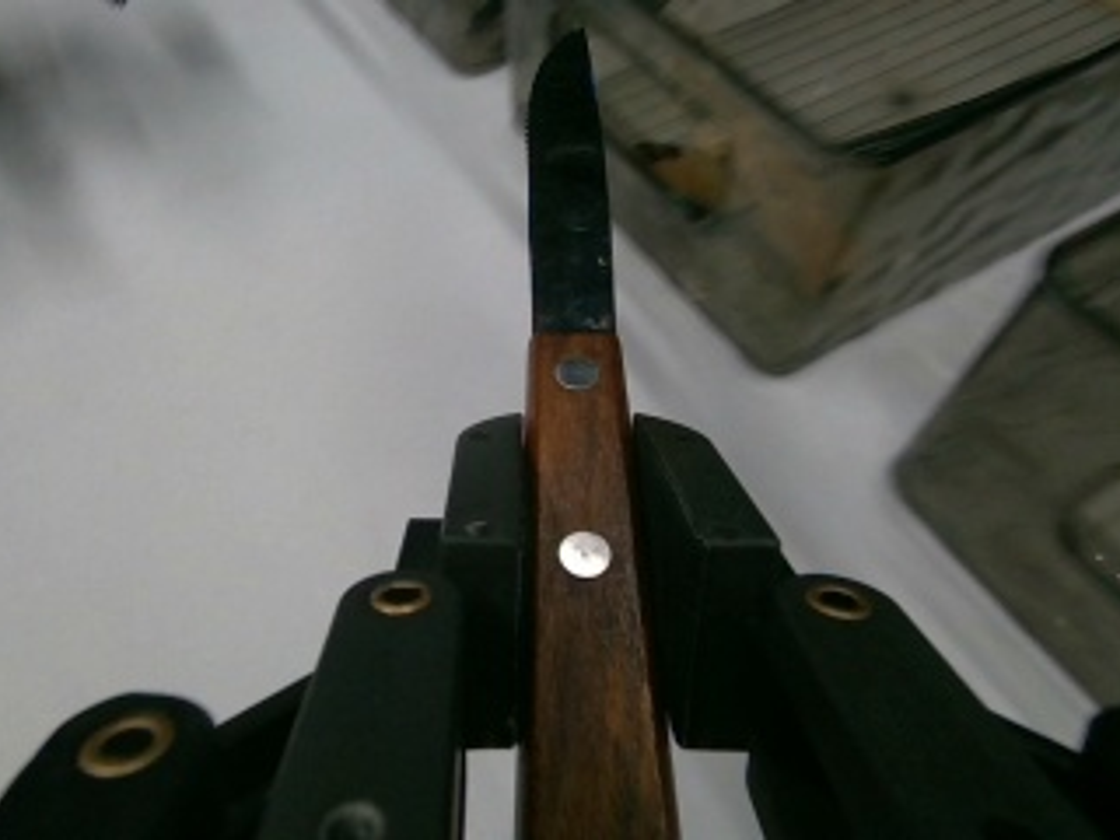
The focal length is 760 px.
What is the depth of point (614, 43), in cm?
20.5
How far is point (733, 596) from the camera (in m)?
0.071
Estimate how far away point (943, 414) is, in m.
0.170
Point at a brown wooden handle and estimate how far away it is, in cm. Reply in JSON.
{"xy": [596, 754], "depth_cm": 6.7}
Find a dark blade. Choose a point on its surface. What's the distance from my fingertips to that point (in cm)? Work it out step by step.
Where the fingertips would meet: at (560, 464), depth: about 11.2 cm
Dark blade: at (568, 257), depth: about 12.0 cm
Ahead = object depth - fingertip depth = 12.0 - 11.2 = 0.8 cm
Right of the fingertips: about 0.2 cm
Down from the fingertips: about -3.2 cm
Distance = sqrt(ahead^2 + right^2 + down^2) = sqrt(0.8^2 + 0.2^2 + (-3.2)^2) = 3.3 cm
